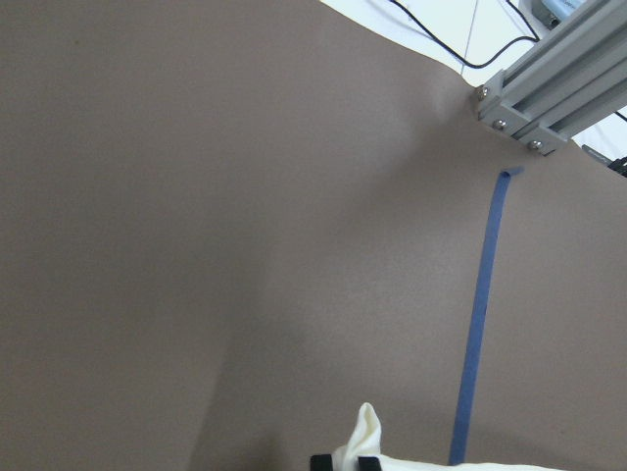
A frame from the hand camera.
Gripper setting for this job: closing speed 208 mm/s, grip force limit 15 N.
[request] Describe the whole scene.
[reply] A plain brownish-grey tabletop fills most of the view, with a blue strip running along its right side. A silver metal profile and a black cable are at the top right, against a white background. At the bottom edge, a white fabric-like material sits by two small dark tips.
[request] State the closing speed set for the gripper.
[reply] 208 mm/s
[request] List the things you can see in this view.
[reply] Brownish-grey tabletop, blue strip, metal profile, black cable, white fabric-like material, dark gripper tips
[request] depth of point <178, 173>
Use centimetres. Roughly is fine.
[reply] around 24 centimetres
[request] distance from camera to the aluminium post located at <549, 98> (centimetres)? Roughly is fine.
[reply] around 30 centimetres
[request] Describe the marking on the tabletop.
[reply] A straight, narrow blue strip runs along the right side of the tabletop.
